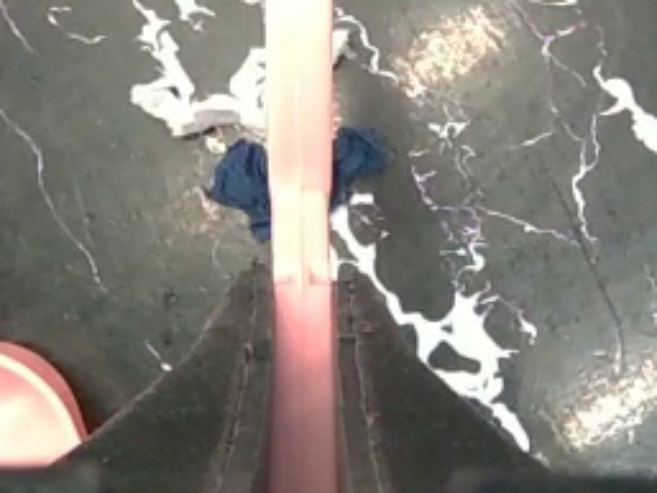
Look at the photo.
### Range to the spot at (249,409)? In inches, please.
3.8 inches

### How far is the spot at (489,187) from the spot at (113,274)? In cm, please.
13.4 centimeters

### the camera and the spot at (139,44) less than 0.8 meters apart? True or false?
true

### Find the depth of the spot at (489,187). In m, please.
0.341 meters

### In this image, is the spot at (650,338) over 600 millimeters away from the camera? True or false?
false

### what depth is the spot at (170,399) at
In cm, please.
9.6 centimeters

